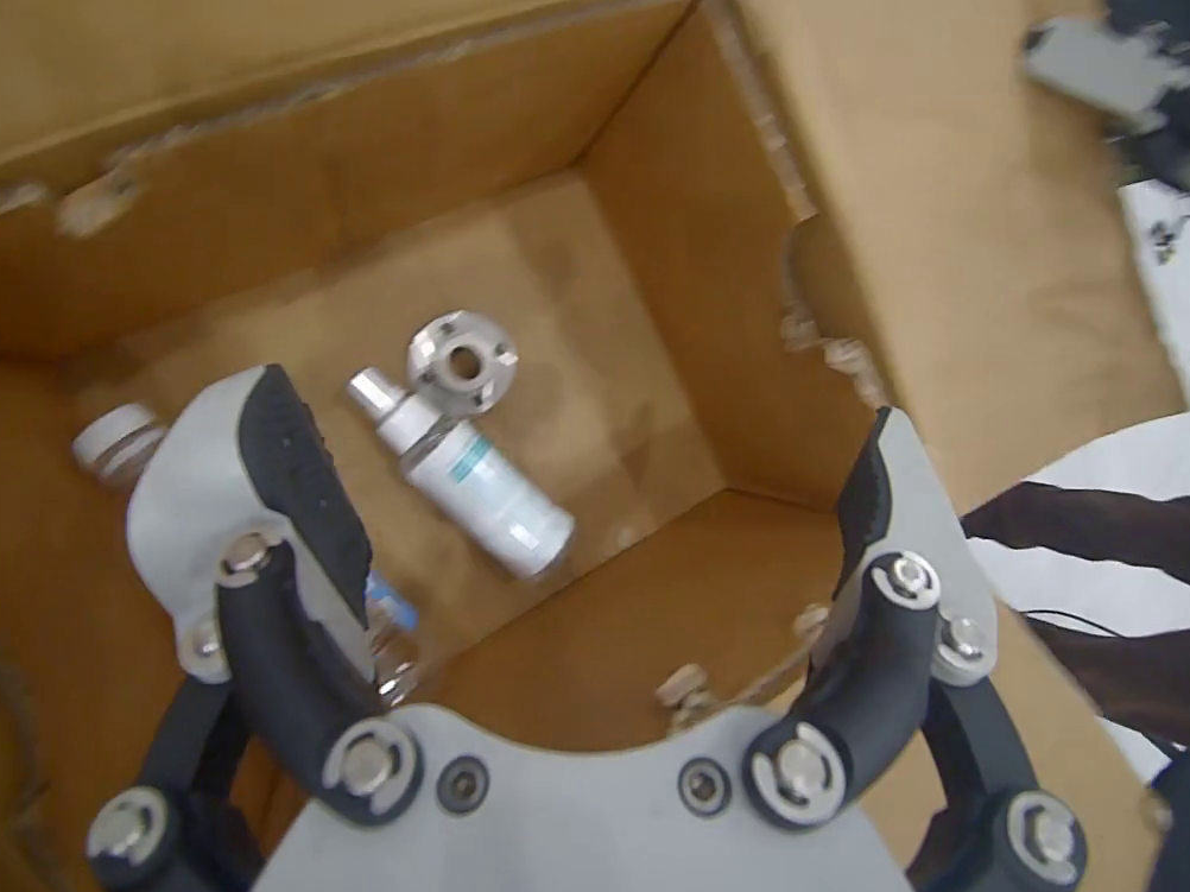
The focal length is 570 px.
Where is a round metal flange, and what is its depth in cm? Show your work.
Position in the image: (463, 360)
Opposite edges: (420, 329), (503, 394)
Size in the image = sqrt((503 - 420)**2 + (394 - 329)**2) = 105 px
Physical size ~ 5.3 cm
Depth = focal length * physical size / size in the image = 570 * 5.3 / 105 = 28.8 cm
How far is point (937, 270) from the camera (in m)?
0.212
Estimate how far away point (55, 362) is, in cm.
23.8
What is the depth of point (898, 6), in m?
0.201
